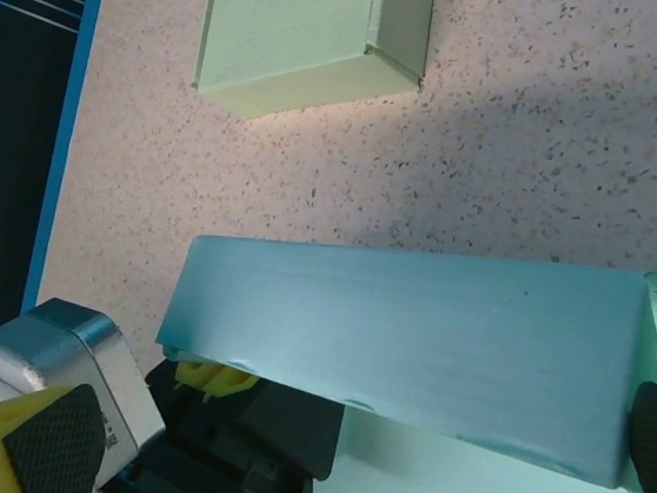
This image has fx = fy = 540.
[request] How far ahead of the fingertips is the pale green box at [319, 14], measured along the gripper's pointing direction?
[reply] It's 0.221m.
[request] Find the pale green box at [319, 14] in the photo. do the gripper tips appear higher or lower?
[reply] The gripper tips are lower in the photo.
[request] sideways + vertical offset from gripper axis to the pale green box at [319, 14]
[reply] Shift 0.021m to the left and 0.041m up.
